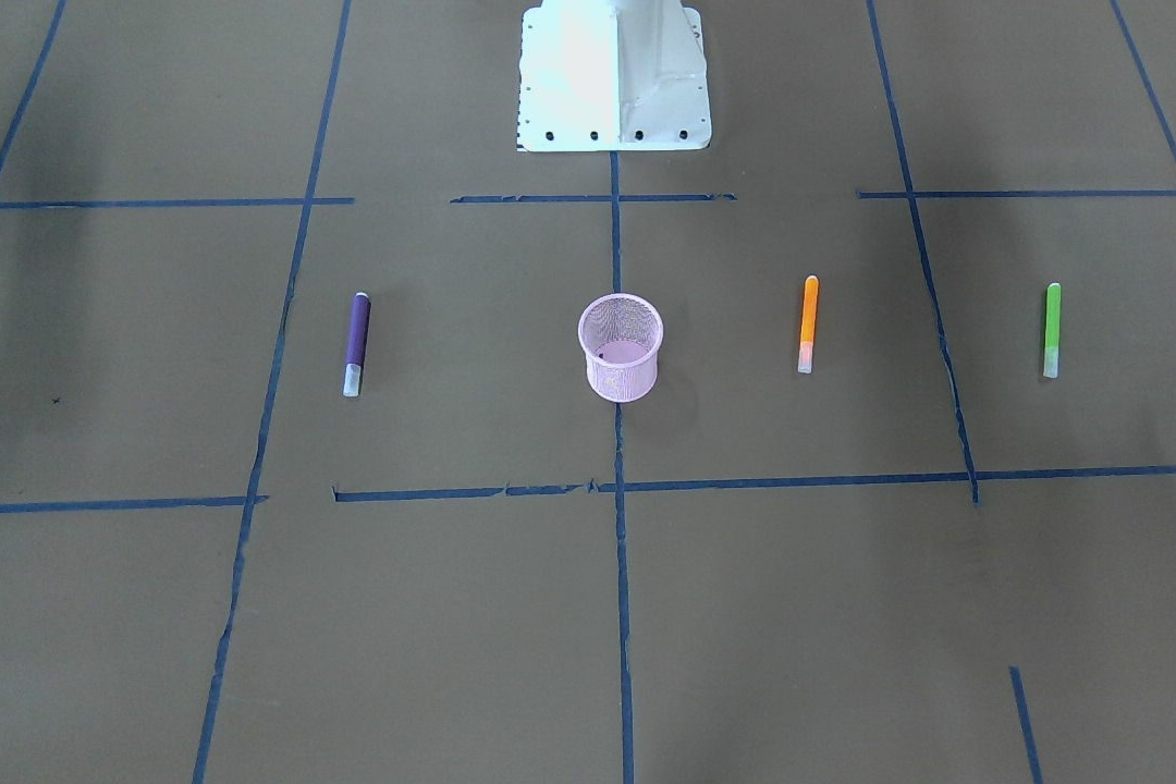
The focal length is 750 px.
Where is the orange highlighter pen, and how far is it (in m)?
(809, 325), 0.921 m
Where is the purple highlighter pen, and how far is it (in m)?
(360, 313), 0.901 m
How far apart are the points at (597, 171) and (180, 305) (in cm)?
53.9
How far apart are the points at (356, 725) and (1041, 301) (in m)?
0.924
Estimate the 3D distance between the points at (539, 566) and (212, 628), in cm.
32.9
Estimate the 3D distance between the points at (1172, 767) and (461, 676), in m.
0.711
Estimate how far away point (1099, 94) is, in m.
1.118
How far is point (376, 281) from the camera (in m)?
0.925
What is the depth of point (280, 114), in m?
1.024
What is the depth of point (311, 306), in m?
0.912
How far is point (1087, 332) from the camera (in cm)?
94.4
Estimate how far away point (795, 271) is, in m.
0.963
